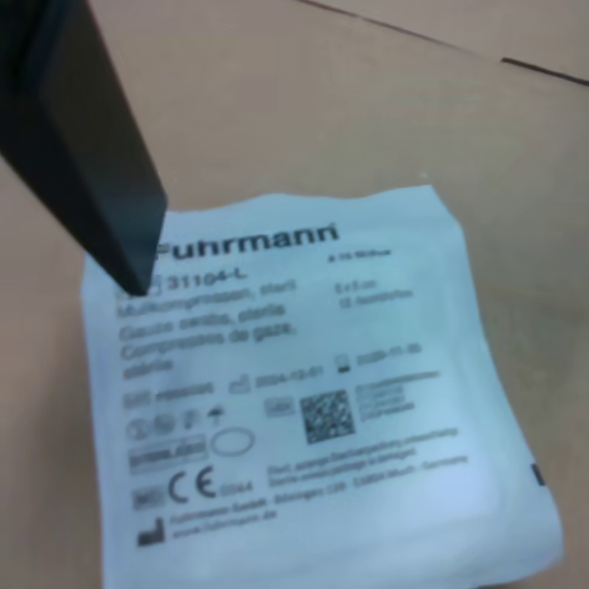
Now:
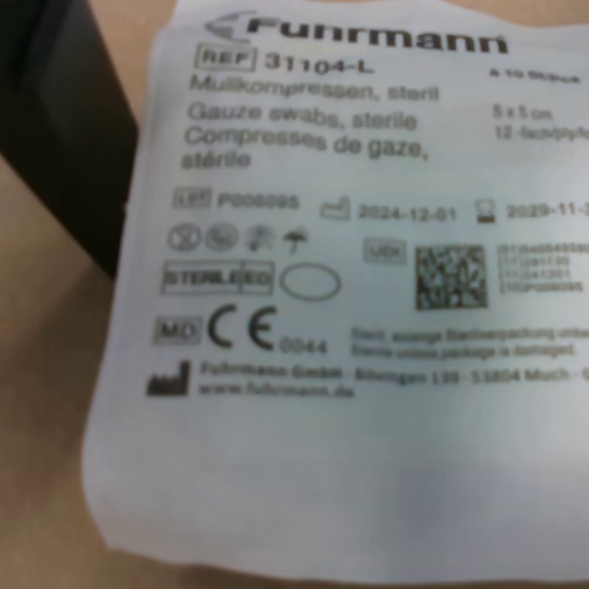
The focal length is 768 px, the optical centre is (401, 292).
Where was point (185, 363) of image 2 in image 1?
[159, 519]
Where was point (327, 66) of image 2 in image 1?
[213, 278]
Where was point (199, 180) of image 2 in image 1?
[139, 385]
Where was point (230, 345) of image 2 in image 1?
[186, 499]
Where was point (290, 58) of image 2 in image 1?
[184, 277]
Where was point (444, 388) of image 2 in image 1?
[336, 495]
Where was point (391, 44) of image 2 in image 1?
[255, 248]
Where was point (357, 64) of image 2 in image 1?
[234, 271]
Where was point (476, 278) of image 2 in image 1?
[344, 414]
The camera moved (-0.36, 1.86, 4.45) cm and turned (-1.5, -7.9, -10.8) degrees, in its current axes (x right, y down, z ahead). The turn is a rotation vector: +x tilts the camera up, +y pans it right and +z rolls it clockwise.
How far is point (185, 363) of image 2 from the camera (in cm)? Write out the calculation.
Same point in image 1: (159, 519)
Lens distortion: small
With the camera's turn undone = (159, 519) rotated by (1.5, 7.9, 10.8) degrees = (238, 452)
Shift in y = 452 - 363 = 89 px
Pixels from centre = 452 - 292 = 160 px
Depth = (focal length * move down - pixels from centre * move ahead) / shift = (768 * 1.86 - 160 * 4.45) / 89 = (1428.48 - 712) / 89 = 716.48 / 89 = 8.1 cm
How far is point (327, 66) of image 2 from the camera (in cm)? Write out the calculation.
Same point in image 1: (213, 278)
Lens distortion: small
With the camera's turn undone = (213, 278) rotated by (1.5, 7.9, 10.8) degrees = (329, 234)
Shift in y = 234 - 66 = 168 px
Pixels from centre = 234 - 292 = -58 px
Depth = (focal length * move down - pixels from centre * move ahead) / shift = (768 * 1.86 - (-58) * 4.45) / 168 = (1428.48 - (-258.1)) / 168 = 1686.58 / 168 = 10.0 cm
